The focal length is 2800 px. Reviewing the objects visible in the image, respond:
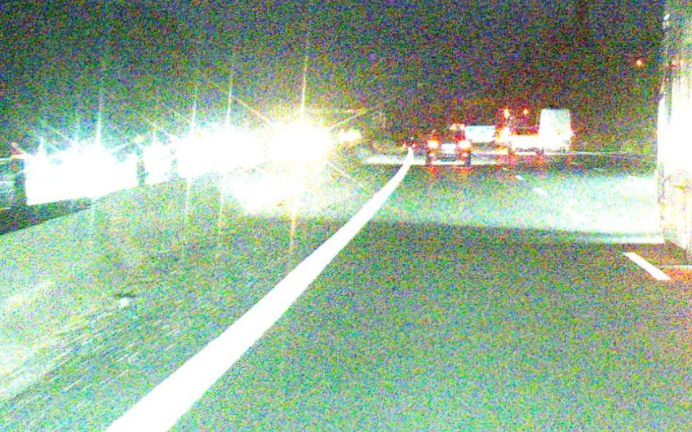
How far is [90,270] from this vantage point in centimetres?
2325

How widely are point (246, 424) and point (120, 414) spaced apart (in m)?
0.81

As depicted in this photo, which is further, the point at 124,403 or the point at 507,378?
the point at 507,378

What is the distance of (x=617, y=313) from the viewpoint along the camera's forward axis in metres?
23.6

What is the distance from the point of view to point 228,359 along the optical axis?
18753 mm

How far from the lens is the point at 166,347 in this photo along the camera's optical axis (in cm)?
1962

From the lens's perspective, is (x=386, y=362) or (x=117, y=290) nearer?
(x=386, y=362)

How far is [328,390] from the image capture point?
16.6 metres

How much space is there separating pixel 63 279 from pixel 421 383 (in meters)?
4.90

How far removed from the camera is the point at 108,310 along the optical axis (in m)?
23.1

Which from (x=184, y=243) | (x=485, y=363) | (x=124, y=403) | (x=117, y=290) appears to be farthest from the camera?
(x=184, y=243)

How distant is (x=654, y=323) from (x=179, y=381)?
20.8ft

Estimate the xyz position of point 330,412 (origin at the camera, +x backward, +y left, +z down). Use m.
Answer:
(-15.21, 0.08, 1.06)

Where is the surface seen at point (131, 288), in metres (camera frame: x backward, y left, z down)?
(-25.39, 1.93, 0.66)

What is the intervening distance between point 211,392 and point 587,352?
3908 mm

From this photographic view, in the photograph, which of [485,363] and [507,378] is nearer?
[507,378]

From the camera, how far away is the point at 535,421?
14.8 meters

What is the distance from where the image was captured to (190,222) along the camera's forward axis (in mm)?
36858

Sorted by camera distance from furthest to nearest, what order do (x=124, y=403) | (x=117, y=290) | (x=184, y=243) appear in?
(x=184, y=243) > (x=117, y=290) > (x=124, y=403)

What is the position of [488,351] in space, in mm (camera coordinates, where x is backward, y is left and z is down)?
(-19581, -999, 946)

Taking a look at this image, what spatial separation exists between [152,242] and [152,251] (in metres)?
0.96

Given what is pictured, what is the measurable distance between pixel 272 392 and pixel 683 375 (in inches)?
114

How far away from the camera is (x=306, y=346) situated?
65.0ft
